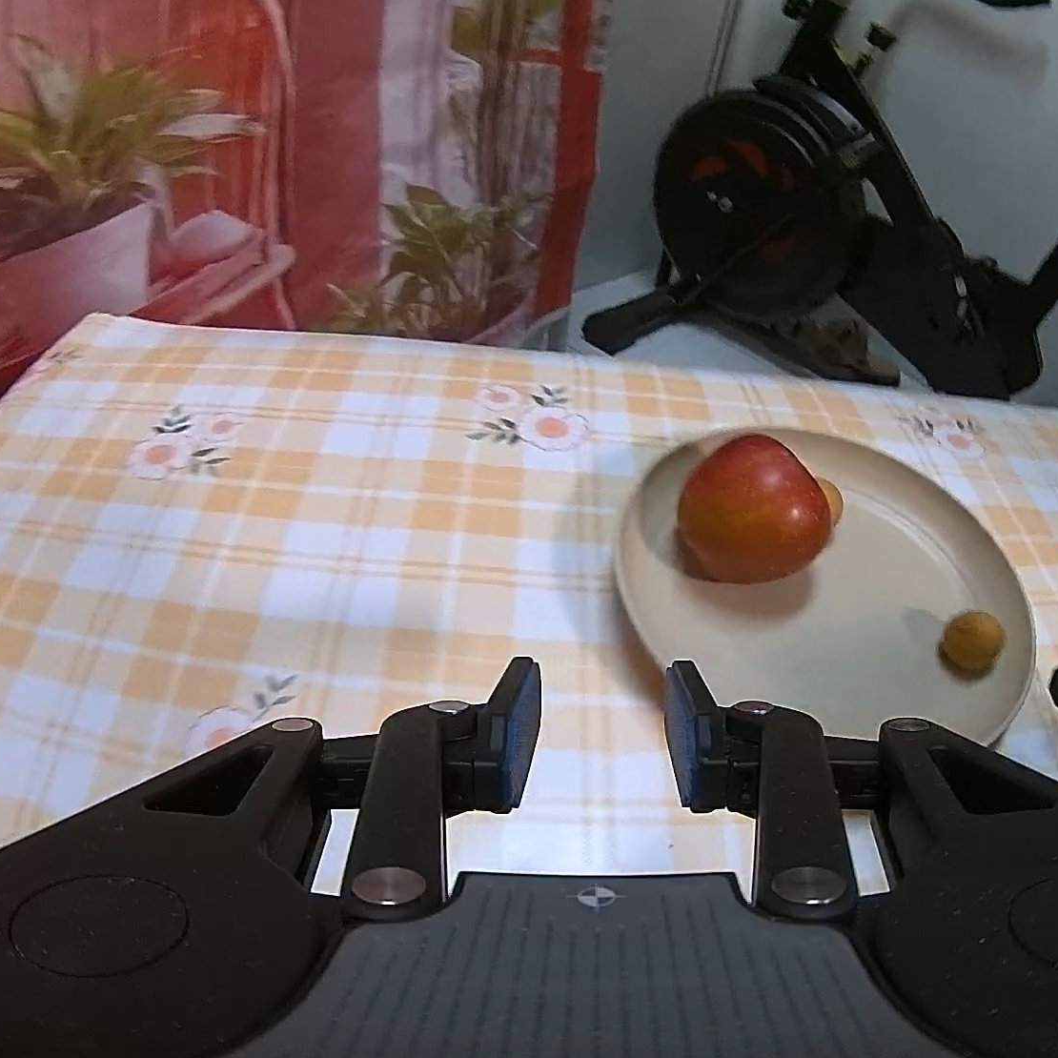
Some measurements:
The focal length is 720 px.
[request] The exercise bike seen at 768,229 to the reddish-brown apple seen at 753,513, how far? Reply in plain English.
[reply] In the real scene, the exercise bike seen at 768,229 and the reddish-brown apple seen at 753,513 are separated by 113.8 cm, point to point.
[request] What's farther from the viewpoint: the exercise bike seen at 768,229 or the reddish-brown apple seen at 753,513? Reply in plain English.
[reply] Depth comparison of the exercise bike seen at 768,229 and the reddish-brown apple seen at 753,513: the farther is the exercise bike.
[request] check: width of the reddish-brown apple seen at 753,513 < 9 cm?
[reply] yes
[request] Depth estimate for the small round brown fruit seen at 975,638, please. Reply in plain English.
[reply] The small round brown fruit seen at 975,638 has a depth from the camera of 27.3 cm.
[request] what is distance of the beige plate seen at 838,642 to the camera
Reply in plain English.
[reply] The depth of the beige plate seen at 838,642 is 29.3 cm.
